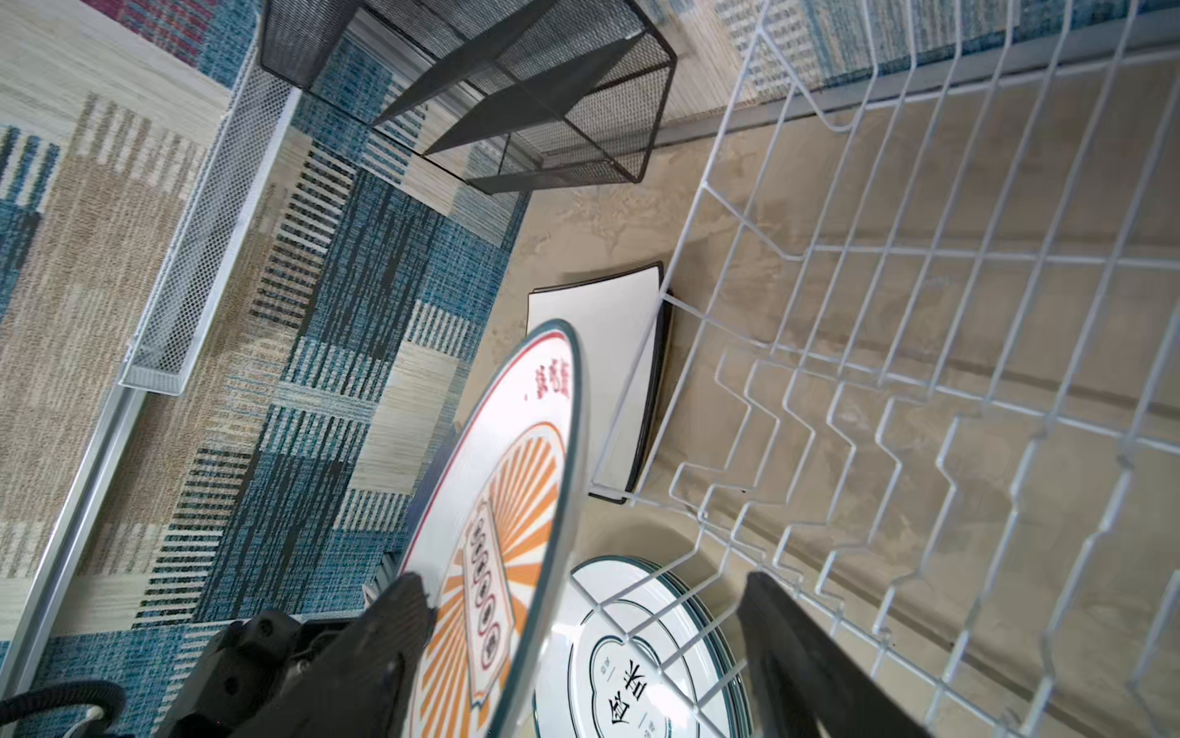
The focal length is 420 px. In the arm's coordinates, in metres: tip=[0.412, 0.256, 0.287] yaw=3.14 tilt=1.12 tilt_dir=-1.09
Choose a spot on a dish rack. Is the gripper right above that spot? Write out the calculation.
Dish rack: pixel (916, 447)
Going straight down, the gripper lands at: (579, 601)
Offset right in the picture: about 0.048 m
Offset up in the picture: about 0.074 m
Picture right, in the arm's axes = (cos(yaw), sin(yaw)) = (cos(3.14), sin(3.14)) = (-1.000, 0.002)
Picture up, in the arm's axes = (-sin(yaw), cos(yaw)) = (-0.002, -1.000)
Move = offset right * picture right + offset up * picture up = 0.048 * (-1.000, 0.002) + 0.074 * (-0.002, -1.000) = (-0.048, -0.074) m
Goal = tip + move = (0.412, 0.256) + (-0.048, -0.074) = (0.364, 0.182) m
Length of the move = sqrt((-0.048)^2 + (-0.074)^2) = 0.088 m
Lined up (within 0.02 m)? 0.088 >= 0.02, so no
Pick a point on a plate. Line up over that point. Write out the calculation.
Plate: pixel (498, 526)
Going straight down, the gripper lands at: (579, 601)
Offset right in the picture: about -0.054 m
Offset up in the picture: about 0.020 m
Picture right, in the arm's axes = (cos(yaw), sin(yaw)) = (cos(3.14), sin(3.14)) = (-1.000, 0.002)
Picture up, in the arm's axes = (-sin(yaw), cos(yaw)) = (-0.002, -1.000)
Move = offset right * picture right + offset up * picture up = -0.054 * (-1.000, 0.002) + 0.020 * (-0.002, -1.000) = (0.054, -0.020) m
Goal = tip + move = (0.412, 0.256) + (0.054, -0.020) = (0.466, 0.236) m
Length of the move = sqrt(0.054^2 + (-0.020)^2) = 0.058 m
Lined up to begin with (within 0.02 m)? 0.058 >= 0.02, so no
